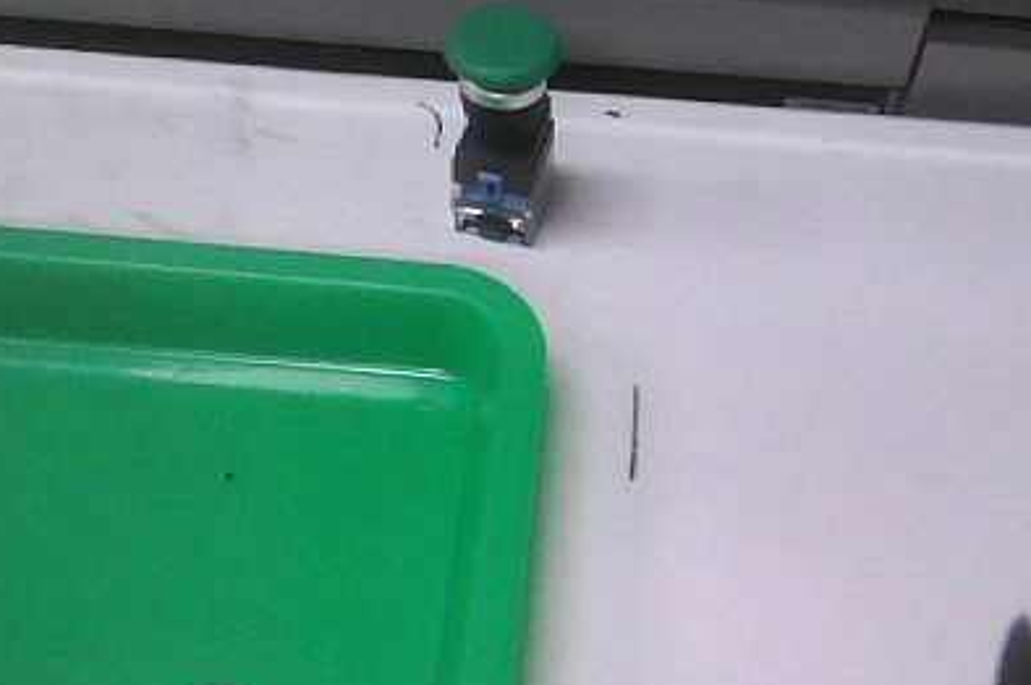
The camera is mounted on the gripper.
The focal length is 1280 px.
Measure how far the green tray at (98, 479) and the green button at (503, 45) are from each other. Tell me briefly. It's about 7.3 in.
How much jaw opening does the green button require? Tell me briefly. Around 1.5 in across.
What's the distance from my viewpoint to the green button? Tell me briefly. 16.3 in, roughly.
